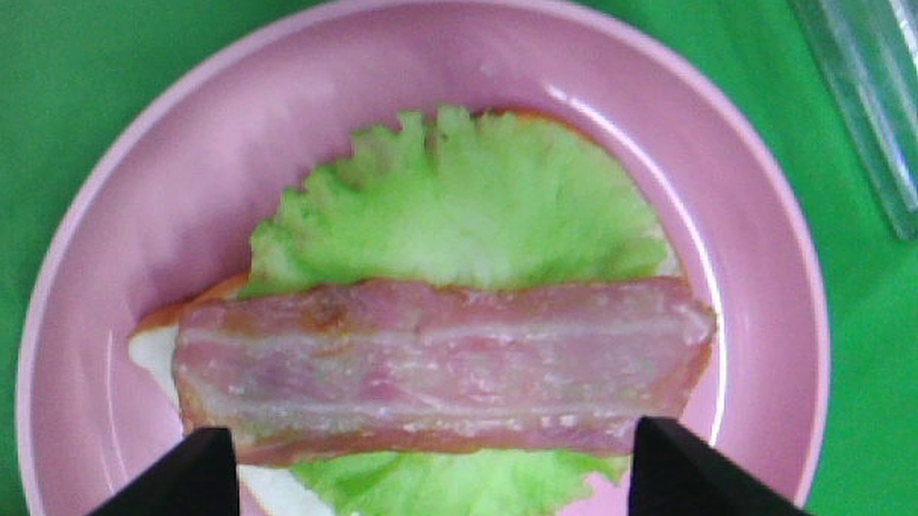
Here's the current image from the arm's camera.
Reading the image from its top edge downward, does the sandwich come before the lettuce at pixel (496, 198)? Answer: no
Suppose the photo is turned upside down. Does the sandwich end up nearer the bottom than the lettuce? Answer: no
